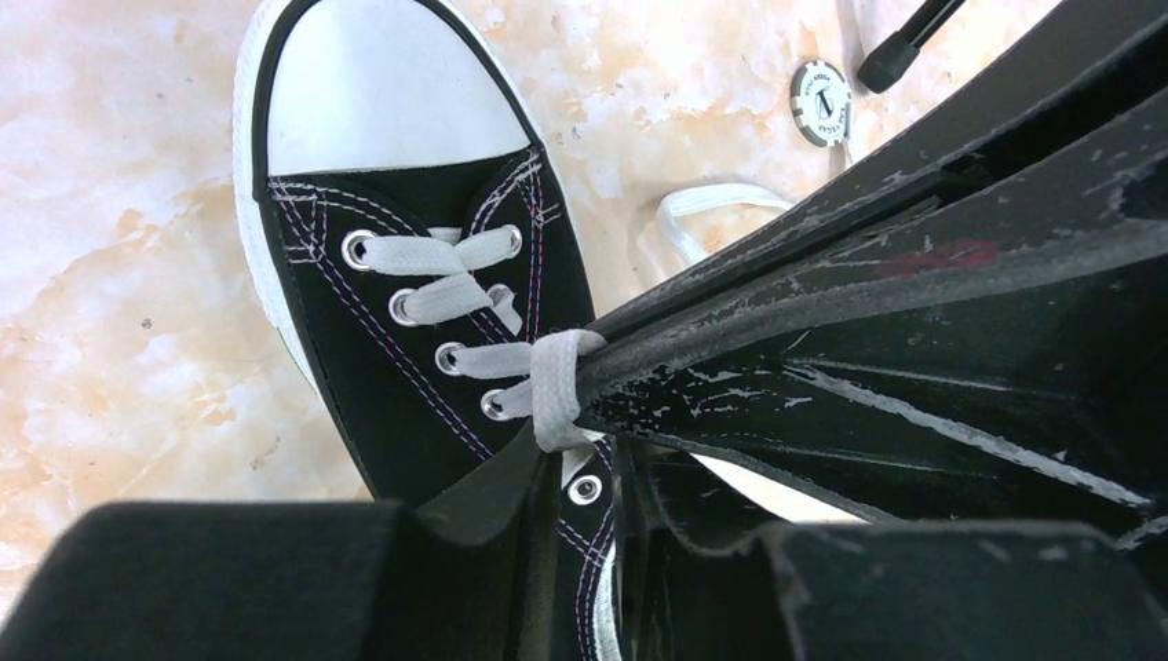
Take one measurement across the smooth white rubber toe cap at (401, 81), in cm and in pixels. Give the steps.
Real size: about 5.4 cm
Endpoints: (272, 89), (489, 77)
Apparent size = sqrt((489 - 272)^2 + (89 - 77)^2) = 217 px
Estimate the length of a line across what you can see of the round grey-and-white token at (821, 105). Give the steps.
Real size: about 4.0 cm
Endpoints: (821, 61), (821, 146)
Apparent size = 146 - 61 = 85 px
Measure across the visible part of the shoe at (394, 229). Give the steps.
Real size: about 8.6 cm
Endpoints: (257, 291), (549, 160)
Apparent size = sqrt((549 - 257)^2 + (291 - 160)^2) = 320 px
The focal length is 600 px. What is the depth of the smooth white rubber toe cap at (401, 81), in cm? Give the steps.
Distance = focal length * real size / apparent size = 600 * 5.4 / 217 = 14.9 cm
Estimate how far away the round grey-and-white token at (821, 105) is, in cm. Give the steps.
Distance = focal length * real size / apparent size = 600 * 4.0 / 85 = 28.2 cm
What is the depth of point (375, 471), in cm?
15.2
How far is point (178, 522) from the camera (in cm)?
3.3
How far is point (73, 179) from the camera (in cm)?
14.4
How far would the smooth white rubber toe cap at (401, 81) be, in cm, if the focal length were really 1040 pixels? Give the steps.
Distance = focal length * real size / apparent size = 1040 * 5.4 / 217 = 25.9 cm
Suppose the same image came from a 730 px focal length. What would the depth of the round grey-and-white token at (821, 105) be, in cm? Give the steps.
Distance = focal length * real size / apparent size = 730 * 4.0 / 85 = 34.4 cm
